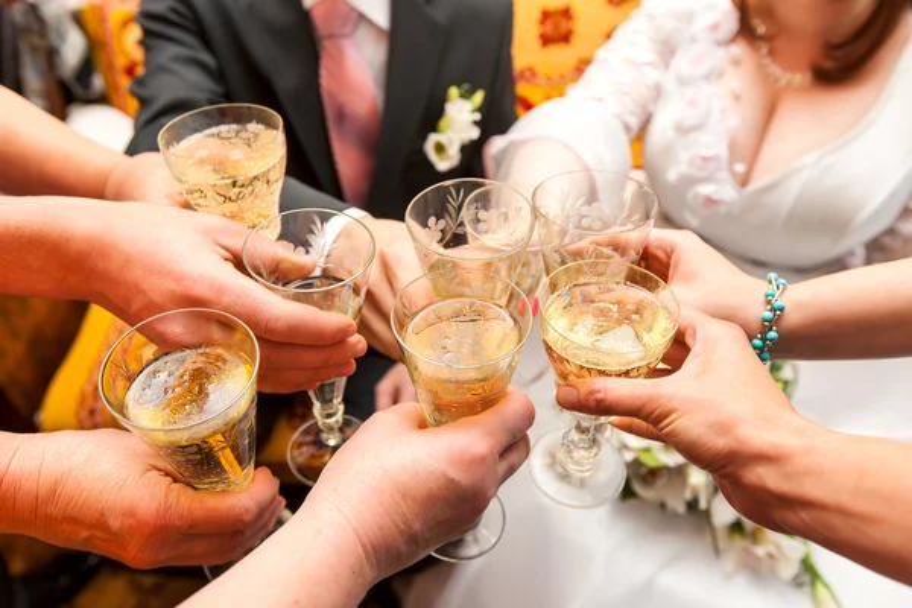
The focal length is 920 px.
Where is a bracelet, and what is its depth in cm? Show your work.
Position in the image: (769, 316)
Endpoints: (762, 361), (779, 275)
Size in the image = √((779 − 762)² + (361 − 275)²) = 88 px
Real size ≈ 5.2 cm
Depth = focal length × real size / size in the image = 920 × 5.2 / 88 = 54.4 cm
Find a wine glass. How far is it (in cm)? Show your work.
Position in the image: (461, 362)
Endpoints: (458, 268), (473, 557)
Size in the image = √((473 − 458)² + (557 − 268)²) = 289 px
Real size ≈ 15.3 cm
Depth = focal length × real size / size in the image = 920 × 15.3 / 289 = 48.7 cm
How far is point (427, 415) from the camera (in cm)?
49.3
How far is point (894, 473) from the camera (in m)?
0.419
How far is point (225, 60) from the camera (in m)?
0.804
